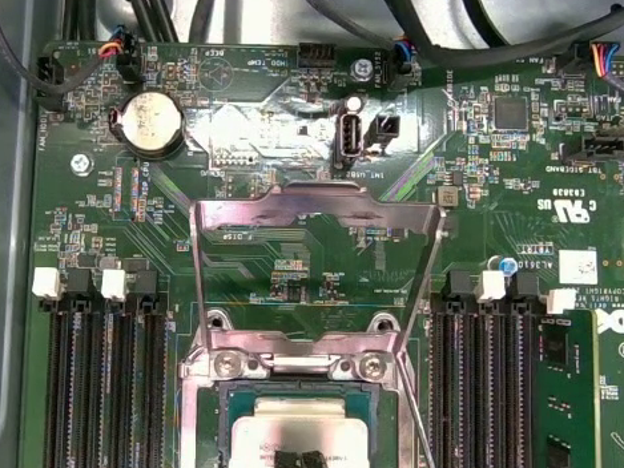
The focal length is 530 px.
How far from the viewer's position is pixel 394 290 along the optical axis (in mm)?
178

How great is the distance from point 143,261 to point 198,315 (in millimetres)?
26

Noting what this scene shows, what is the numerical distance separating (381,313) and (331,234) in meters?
0.031

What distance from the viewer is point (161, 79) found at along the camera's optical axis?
17.9cm

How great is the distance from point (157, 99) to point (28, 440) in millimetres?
119

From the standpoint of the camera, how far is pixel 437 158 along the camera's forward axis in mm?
185

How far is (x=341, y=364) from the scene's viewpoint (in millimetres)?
169

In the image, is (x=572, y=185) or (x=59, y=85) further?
(x=572, y=185)

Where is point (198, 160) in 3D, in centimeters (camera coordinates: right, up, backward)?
(-3.8, 2.5, -17.7)

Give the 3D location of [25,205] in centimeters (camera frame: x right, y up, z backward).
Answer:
(-9.5, 1.0, -16.8)

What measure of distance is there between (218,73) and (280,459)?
0.417ft

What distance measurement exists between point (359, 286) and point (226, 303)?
0.045 meters

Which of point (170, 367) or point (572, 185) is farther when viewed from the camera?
point (572, 185)

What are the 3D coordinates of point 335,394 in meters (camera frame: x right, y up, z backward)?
(0.008, -0.051, -0.167)

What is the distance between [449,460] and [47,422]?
0.130 m

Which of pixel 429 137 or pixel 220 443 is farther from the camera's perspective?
pixel 429 137

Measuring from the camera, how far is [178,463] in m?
0.163

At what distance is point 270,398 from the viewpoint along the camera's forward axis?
164 mm

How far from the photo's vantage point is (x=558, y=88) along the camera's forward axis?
0.629 feet

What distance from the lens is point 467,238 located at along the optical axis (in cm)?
18.2

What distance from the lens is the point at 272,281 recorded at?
17.4cm
